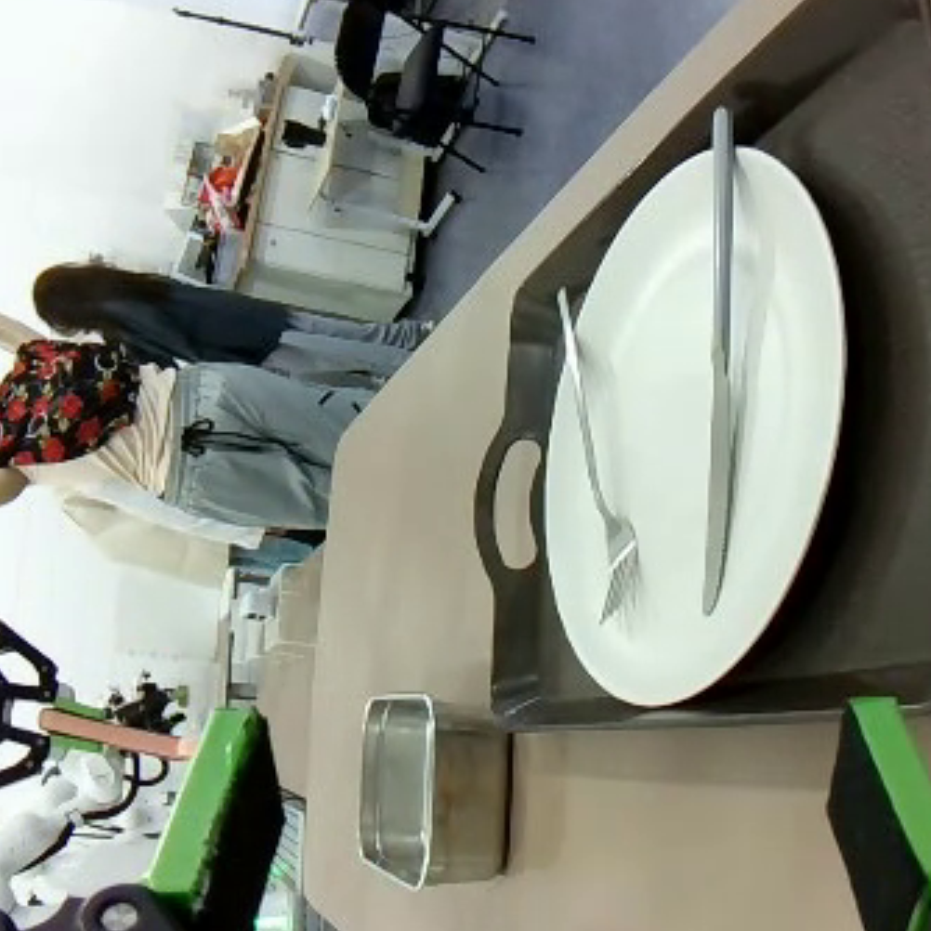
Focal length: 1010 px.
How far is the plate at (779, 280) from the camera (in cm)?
44.3
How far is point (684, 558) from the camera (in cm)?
44.9
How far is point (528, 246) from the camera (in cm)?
74.2
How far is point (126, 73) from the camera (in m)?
4.43
